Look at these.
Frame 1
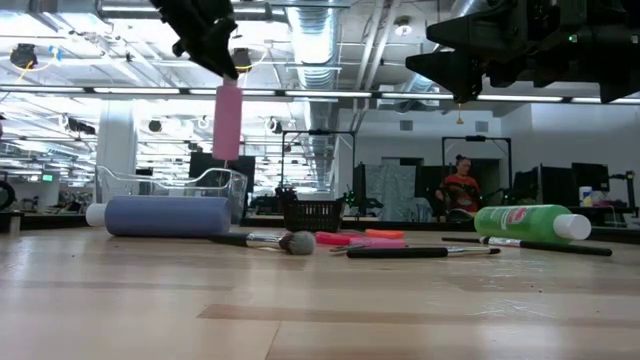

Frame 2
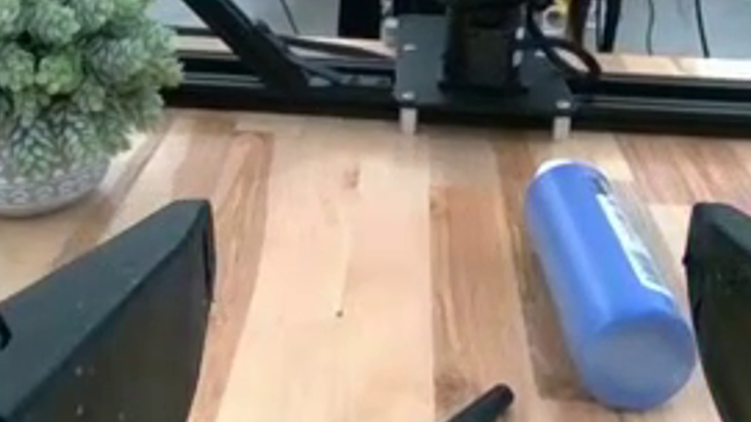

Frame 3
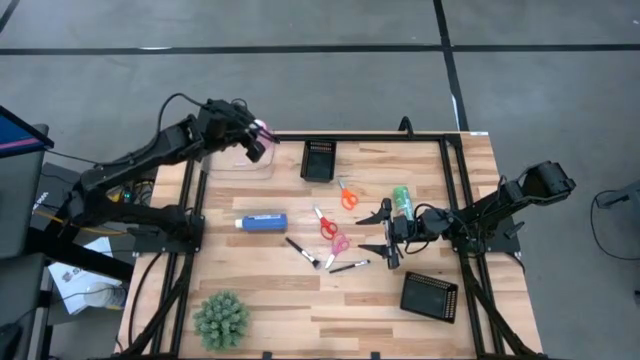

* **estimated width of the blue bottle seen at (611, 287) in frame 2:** 5.1 centimeters
